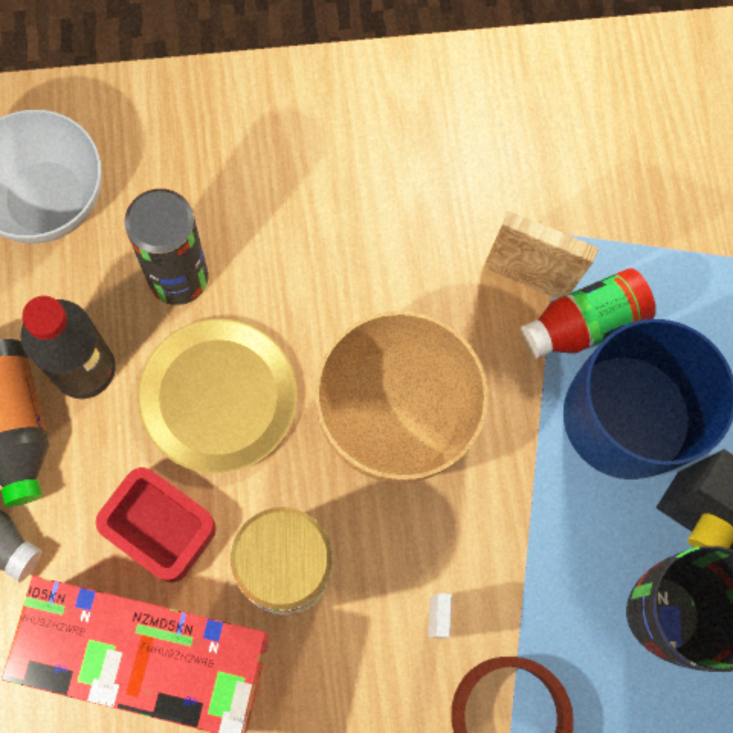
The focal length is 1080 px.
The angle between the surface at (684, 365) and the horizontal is 87 deg.
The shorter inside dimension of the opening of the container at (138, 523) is 4.7 cm.
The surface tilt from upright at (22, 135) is 24 deg.
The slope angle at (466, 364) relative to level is 83 deg.
